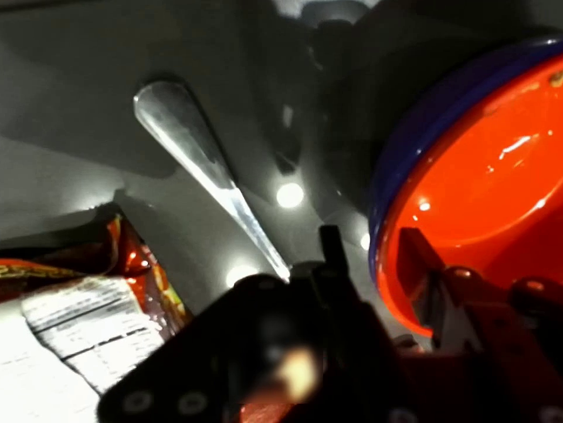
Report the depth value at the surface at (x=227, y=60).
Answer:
about 154 mm
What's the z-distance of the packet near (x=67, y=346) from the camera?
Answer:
about 177 mm
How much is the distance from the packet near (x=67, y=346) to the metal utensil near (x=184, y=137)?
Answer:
about 97 mm
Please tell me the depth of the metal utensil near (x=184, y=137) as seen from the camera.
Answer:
about 166 mm
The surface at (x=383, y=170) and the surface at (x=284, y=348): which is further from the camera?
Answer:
the surface at (x=383, y=170)
